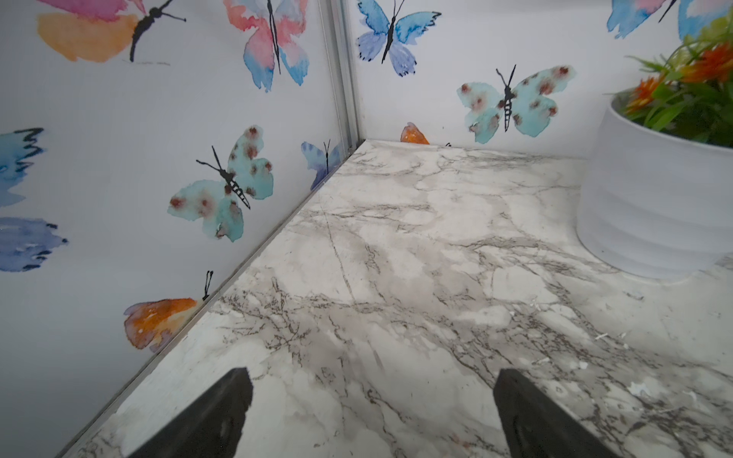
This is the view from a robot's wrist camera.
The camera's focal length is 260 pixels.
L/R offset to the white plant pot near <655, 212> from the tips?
Something like 20.4cm to the right.
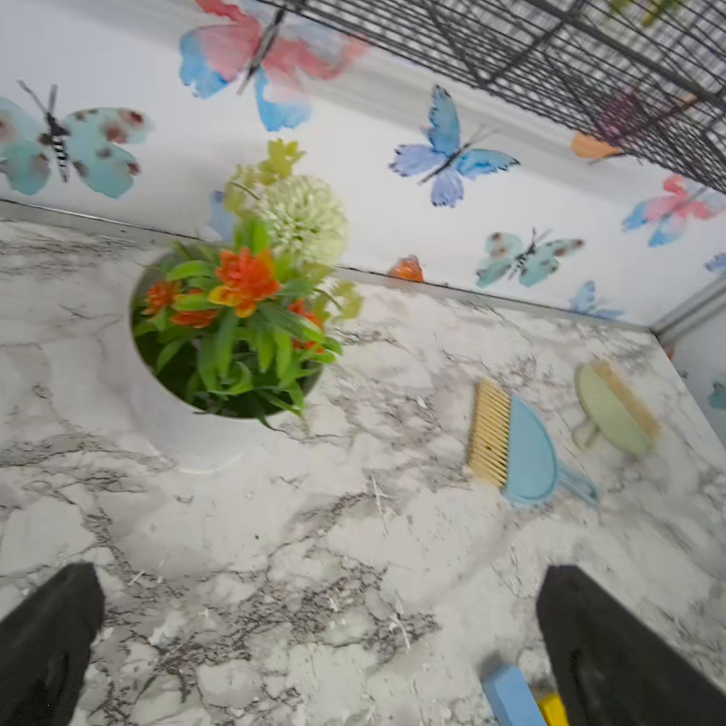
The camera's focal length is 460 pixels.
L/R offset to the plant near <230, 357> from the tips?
Something like 4.5cm to the left.
